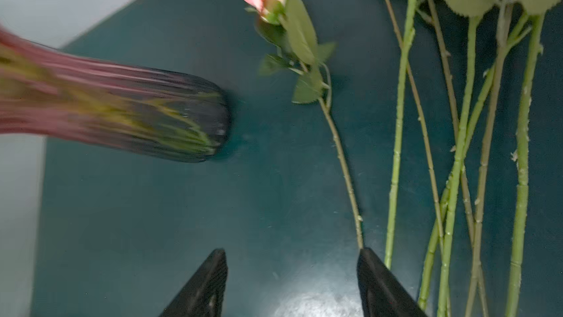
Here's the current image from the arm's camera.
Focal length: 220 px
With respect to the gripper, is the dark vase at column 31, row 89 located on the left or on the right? Left, that's it.
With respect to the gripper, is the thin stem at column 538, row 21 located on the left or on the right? Right, that's it.
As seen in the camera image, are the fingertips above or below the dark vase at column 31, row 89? The fingertips appear below the dark vase at column 31, row 89 in the camera image.
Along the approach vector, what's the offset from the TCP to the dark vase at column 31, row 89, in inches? Still 3.2 in.
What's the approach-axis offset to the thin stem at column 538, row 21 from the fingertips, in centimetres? 10.7 cm.
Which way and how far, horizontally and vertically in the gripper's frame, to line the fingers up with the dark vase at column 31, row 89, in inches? Move the gripper 6.5 in left and 1.8 in up.
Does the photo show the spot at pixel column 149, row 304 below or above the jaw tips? In the photo, the spot at pixel column 149, row 304 is below the jaw tips.
